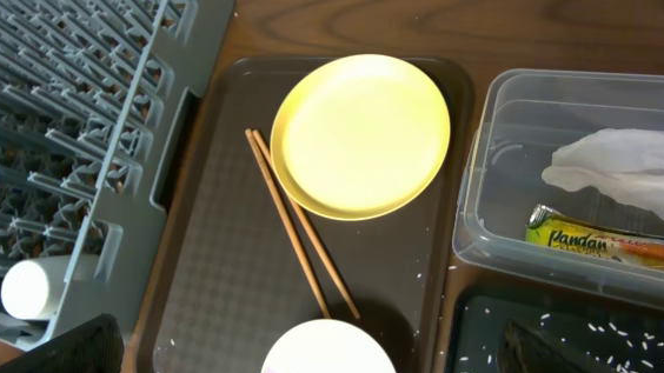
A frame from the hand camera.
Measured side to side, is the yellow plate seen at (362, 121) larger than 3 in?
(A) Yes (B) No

(A)

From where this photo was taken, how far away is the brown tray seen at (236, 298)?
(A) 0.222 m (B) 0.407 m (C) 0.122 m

(B)

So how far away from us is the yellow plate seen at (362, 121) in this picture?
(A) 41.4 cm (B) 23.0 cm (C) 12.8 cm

(A)

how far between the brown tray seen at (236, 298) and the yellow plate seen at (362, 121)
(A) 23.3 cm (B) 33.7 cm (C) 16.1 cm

(A)

